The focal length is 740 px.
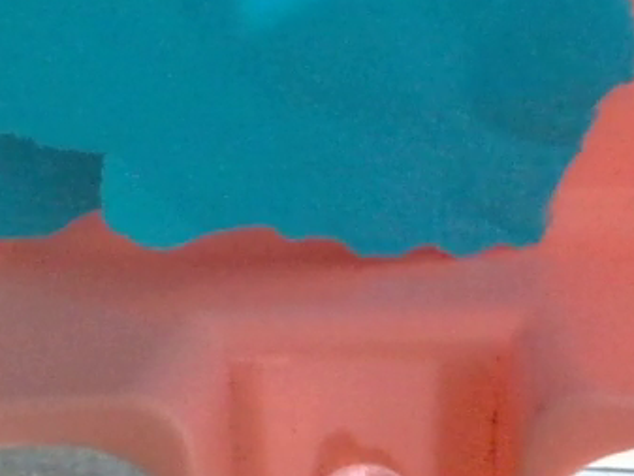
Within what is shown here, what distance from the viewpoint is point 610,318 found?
60 mm

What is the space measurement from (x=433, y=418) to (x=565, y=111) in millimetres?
35

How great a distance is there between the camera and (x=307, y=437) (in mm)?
62

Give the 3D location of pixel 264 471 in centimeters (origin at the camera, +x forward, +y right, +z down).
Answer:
(6.3, -0.5, 2.0)

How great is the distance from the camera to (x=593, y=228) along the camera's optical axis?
71 millimetres

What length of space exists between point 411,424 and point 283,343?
0.042ft

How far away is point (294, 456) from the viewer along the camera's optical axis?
0.062 m

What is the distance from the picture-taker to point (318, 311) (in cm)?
6.2

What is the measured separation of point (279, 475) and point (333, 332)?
1.4 centimetres

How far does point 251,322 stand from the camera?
0.062 m

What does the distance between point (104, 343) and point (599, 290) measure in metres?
0.042

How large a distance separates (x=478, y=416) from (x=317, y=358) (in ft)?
0.047

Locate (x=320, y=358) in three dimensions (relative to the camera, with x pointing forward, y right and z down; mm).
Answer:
(61, 0, 10)

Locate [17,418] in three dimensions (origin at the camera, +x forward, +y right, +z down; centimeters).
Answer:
(5.2, -2.1, 1.3)

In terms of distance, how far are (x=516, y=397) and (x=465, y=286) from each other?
0.037 feet

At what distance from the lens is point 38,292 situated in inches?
2.60

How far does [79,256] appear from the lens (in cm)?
7.2

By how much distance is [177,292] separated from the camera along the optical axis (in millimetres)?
66
